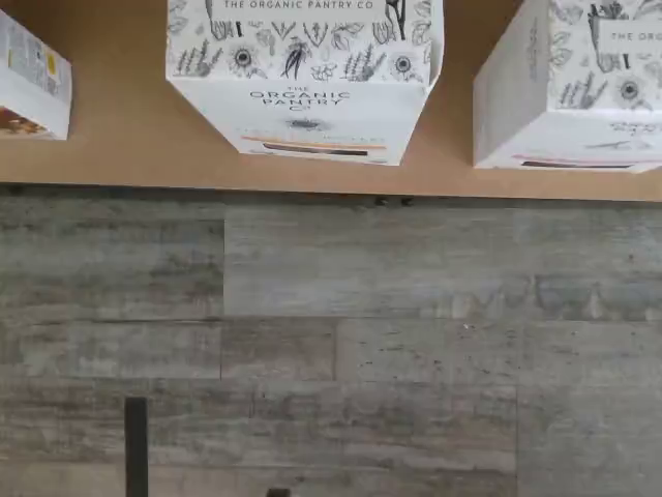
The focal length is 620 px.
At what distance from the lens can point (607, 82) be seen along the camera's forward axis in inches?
10.88

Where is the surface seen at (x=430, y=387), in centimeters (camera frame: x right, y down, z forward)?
(7.6, 10.6, 52.1)

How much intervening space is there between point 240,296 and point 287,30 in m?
0.29

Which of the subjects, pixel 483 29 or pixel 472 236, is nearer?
pixel 483 29

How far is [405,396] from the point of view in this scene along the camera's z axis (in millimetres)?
522

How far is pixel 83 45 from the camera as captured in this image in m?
0.47

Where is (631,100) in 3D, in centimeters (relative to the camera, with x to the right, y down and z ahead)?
(12.9, -7.0, 27.7)

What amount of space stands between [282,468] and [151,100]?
0.31 m

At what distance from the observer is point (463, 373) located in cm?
52.1

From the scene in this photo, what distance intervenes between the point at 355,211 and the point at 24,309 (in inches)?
11.55

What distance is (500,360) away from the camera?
52.1cm

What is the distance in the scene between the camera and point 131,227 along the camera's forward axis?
53.4 centimetres

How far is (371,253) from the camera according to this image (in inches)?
20.83

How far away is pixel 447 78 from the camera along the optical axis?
460 mm

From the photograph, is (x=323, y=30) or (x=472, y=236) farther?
(x=472, y=236)

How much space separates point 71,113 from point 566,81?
353mm

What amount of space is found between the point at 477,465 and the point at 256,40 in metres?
0.39

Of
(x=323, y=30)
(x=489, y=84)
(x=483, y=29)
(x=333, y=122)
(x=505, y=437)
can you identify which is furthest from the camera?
(x=505, y=437)

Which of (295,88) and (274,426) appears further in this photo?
(274,426)

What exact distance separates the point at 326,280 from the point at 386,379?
97mm

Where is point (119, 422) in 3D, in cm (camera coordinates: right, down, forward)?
(-18.5, 13.7, 52.8)

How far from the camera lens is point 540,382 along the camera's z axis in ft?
1.70

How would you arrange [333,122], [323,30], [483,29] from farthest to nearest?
[483,29] → [333,122] → [323,30]
